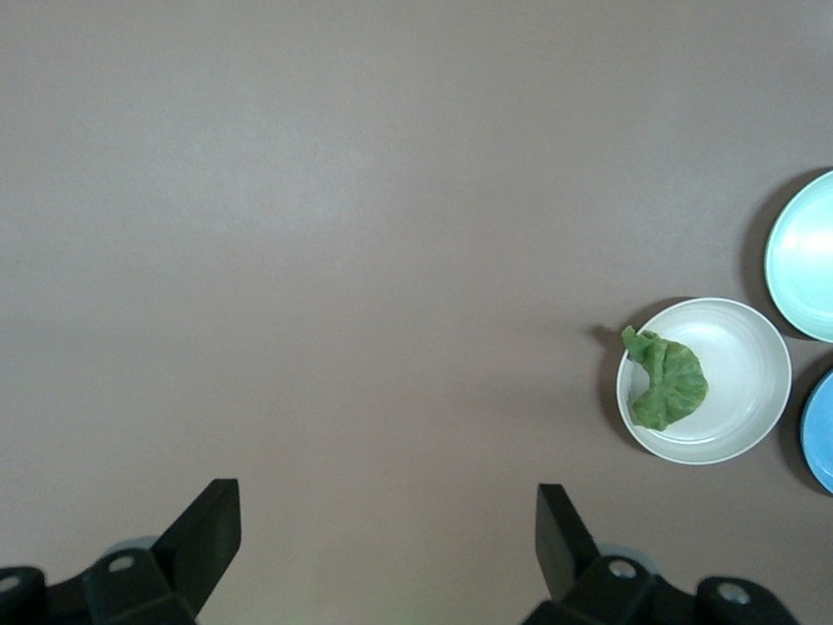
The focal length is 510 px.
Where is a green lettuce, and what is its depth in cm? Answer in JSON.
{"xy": [678, 387], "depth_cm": 59.3}
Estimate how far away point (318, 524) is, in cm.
64.3
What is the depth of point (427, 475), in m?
0.629
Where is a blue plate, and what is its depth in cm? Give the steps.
Pixel: (799, 246)
Edges: (799, 192), (799, 330)
Size in the image = 330 - 192 = 138 px
True size ≈ 15.3 cm
Depth = focal length · true size / size in the image = 510 · 15.3 / 138 = 56.5 cm
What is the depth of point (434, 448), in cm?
62.4
